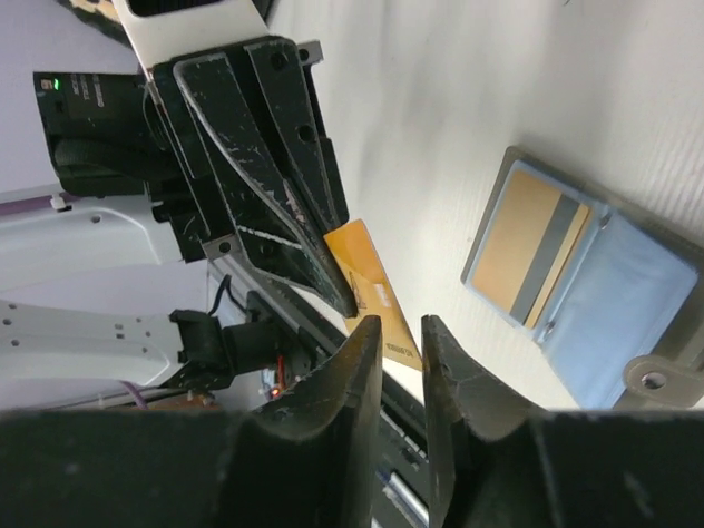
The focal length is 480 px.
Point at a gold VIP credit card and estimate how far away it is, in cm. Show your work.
Position in the image: (540, 217)
Endpoints: (494, 304), (556, 188)
Span in the image = √((556 - 494)² + (304 - 188)²) = 132 px
True span ≈ 8.5 cm
Depth = focal length × true span / span in the image = 480 × 8.5 / 132 = 30.9 cm
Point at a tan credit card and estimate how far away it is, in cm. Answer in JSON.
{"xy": [350, 240], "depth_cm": 17.5}
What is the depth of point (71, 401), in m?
0.784
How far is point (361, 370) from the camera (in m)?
0.097
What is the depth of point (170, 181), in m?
0.303
